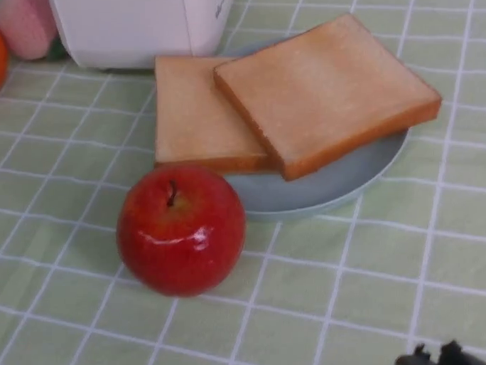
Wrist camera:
### Quick one: is the toast near (x=324, y=93) under 6cm wide? Yes or no?
no

